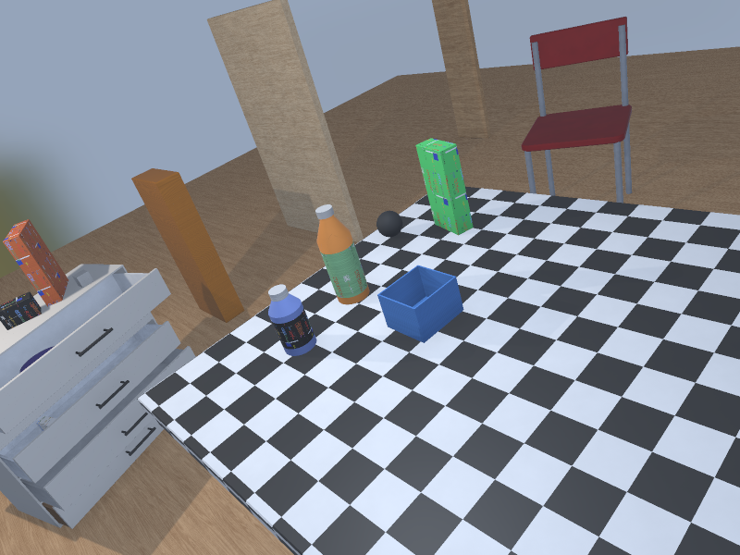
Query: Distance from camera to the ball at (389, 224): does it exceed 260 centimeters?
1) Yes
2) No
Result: 2)
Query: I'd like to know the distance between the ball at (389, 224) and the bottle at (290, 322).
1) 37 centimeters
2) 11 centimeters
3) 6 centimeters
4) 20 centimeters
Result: 1)
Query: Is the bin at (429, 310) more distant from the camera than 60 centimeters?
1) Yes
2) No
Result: 1)
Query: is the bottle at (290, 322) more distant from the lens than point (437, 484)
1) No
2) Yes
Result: 2)
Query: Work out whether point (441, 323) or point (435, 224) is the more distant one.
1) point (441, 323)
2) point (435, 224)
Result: 2)
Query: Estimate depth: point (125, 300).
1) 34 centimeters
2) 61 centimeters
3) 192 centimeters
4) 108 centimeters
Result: 3)
